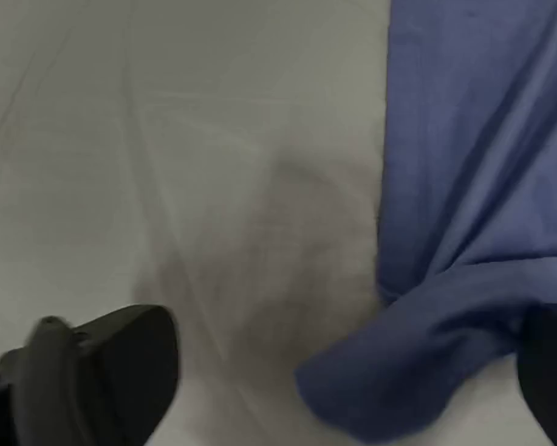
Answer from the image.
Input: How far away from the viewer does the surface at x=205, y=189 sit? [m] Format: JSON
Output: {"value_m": 0.149}
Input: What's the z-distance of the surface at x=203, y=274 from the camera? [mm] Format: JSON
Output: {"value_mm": 140}
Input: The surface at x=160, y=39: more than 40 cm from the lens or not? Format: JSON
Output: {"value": false}
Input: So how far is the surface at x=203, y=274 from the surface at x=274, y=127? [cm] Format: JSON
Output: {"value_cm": 7.2}
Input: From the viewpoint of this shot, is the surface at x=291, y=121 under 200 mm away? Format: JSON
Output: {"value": true}
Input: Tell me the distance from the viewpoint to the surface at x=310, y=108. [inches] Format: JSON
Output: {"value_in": 6.1}
